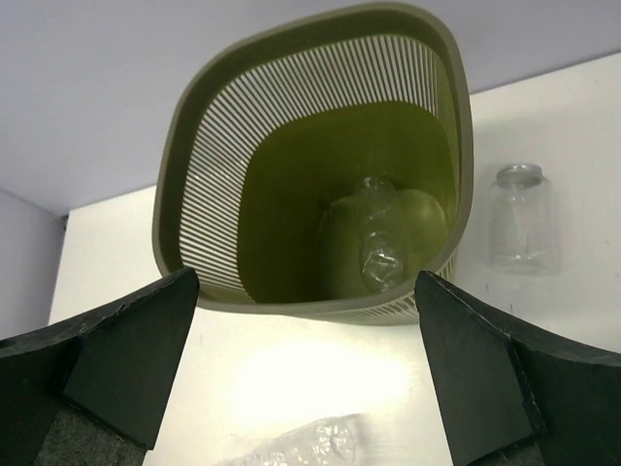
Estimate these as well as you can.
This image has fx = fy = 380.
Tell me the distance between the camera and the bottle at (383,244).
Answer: 50.6 centimeters.
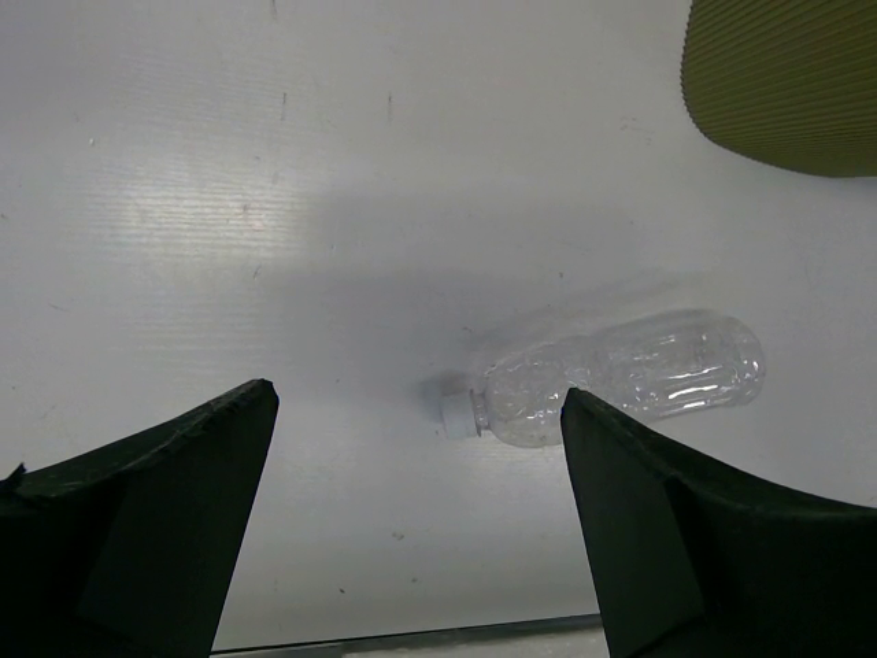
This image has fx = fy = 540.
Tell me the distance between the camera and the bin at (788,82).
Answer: 28.9 centimeters.
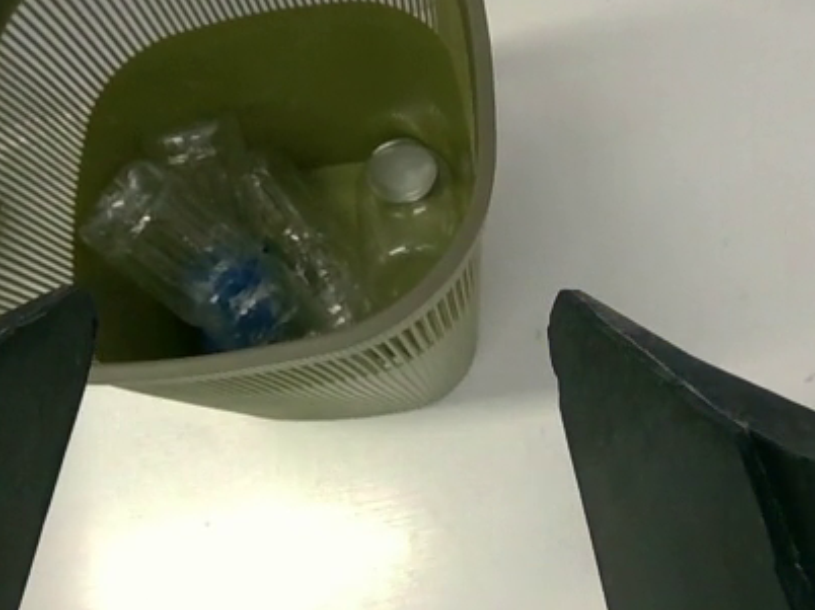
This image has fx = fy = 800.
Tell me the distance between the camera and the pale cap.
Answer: 59.0 centimeters.
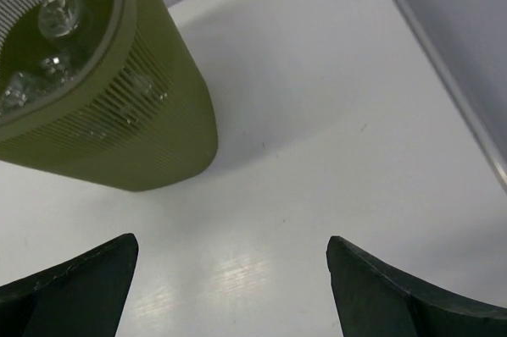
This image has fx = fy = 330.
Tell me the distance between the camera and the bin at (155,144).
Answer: 37.6 centimeters.
